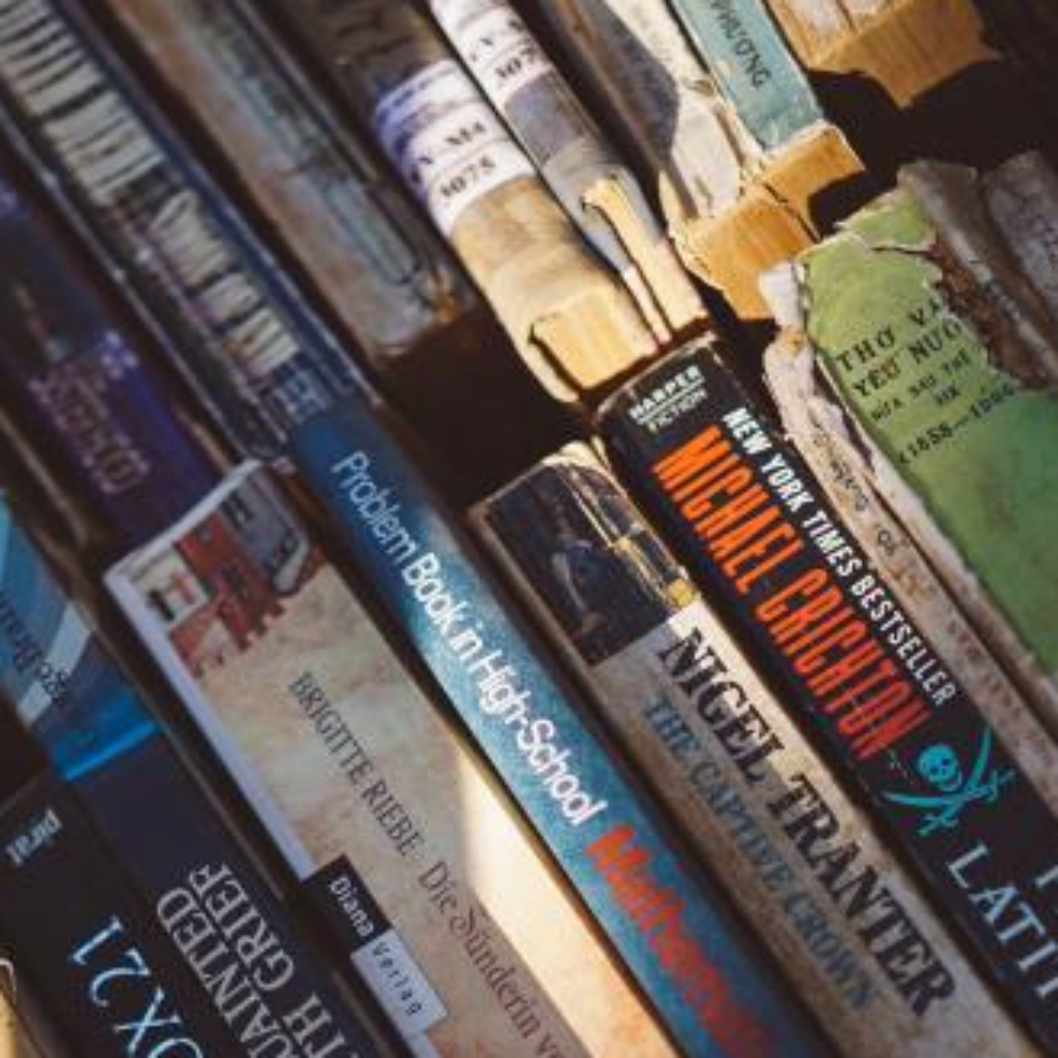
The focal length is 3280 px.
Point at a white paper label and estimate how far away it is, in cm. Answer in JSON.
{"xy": [448, 143], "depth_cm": 71.2}
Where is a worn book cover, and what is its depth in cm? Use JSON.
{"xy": [445, 902], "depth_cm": 64.9}
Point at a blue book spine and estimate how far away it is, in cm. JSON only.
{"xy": [268, 988], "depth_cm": 65.7}
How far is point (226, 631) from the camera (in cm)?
67.0
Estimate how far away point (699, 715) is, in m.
0.652
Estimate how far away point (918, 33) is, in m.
0.689
